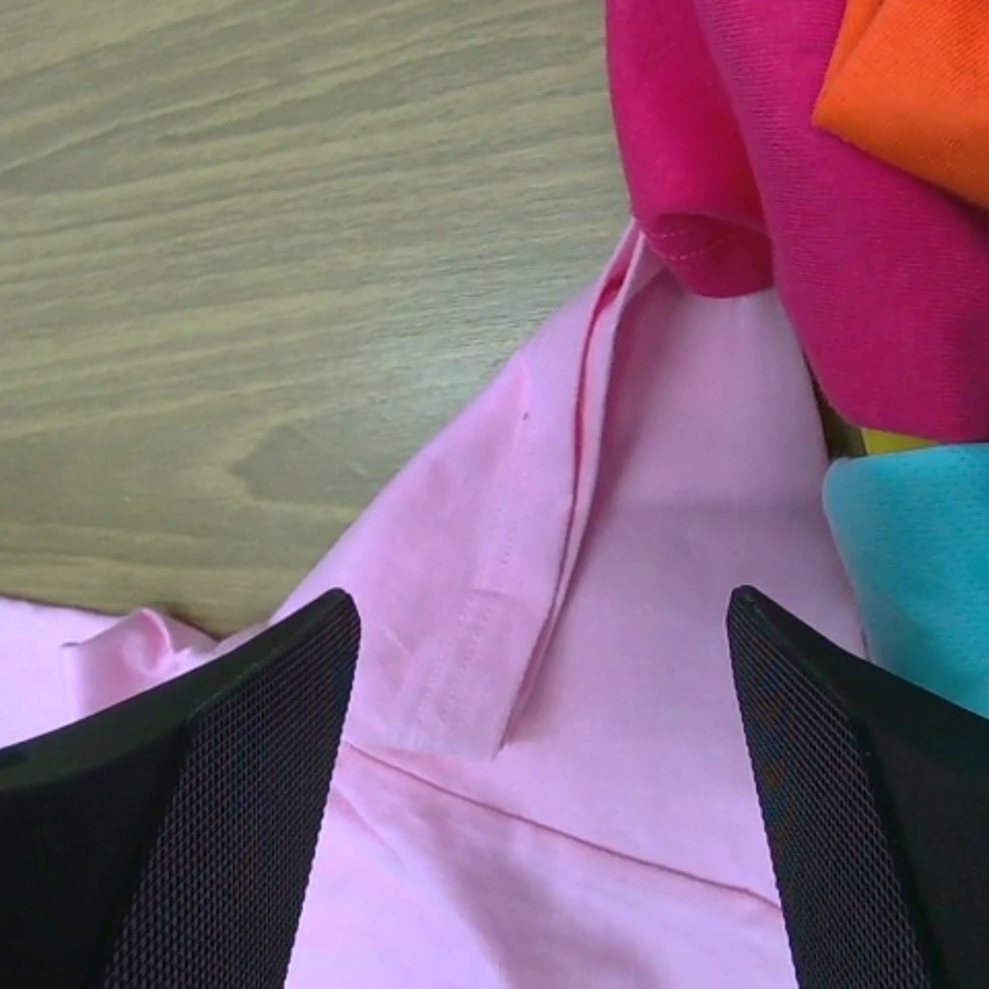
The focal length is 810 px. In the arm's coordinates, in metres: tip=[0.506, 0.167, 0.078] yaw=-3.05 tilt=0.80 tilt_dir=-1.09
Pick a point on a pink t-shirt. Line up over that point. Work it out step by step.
Pink t-shirt: pixel (544, 819)
Going straight down, the gripper lands at: (630, 544)
Offset right in the image ≈ -0.025 m
Offset up in the image ≈ -0.080 m
Image right, in the arm's axes = (cos(yaw), sin(yaw)) = (cos(-3.05), sin(-3.05)) = (-0.996, -0.091)
Image up, in the arm's axes = (-sin(yaw), cos(yaw)) = (0.091, -0.996)
Move = offset right · image right + offset up · image up = -0.025 · (-0.996, -0.091) + (-0.080) · (0.091, -0.996) = (0.018, 0.082) m
Goal = tip + move = (0.506, 0.167) + (0.018, 0.082) = (0.524, 0.249) m
Distance to move = √(0.018² + 0.082²) = 0.084 m
Lined up already (within 0.02 m)? 0.084 ≥ 0.02, so no
